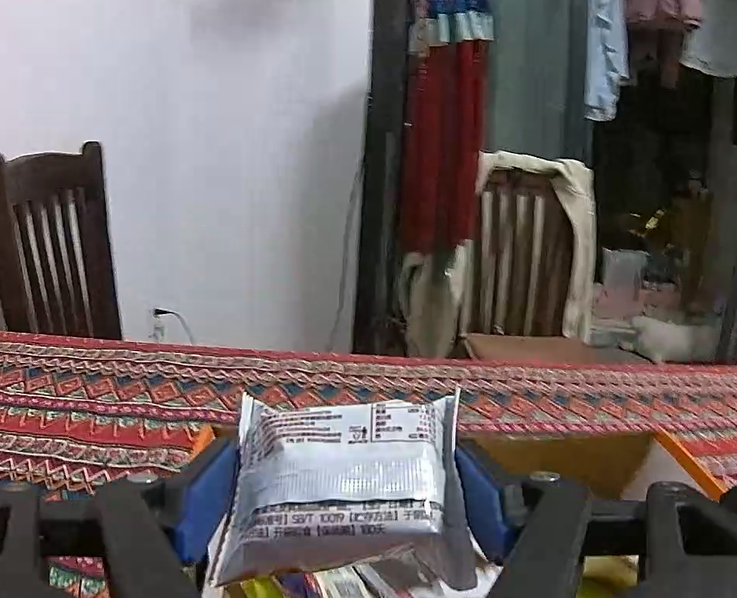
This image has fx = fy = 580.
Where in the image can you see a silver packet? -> <347, 490>
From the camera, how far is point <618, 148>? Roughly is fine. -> 3.4 m
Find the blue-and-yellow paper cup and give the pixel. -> I don't see a blue-and-yellow paper cup.
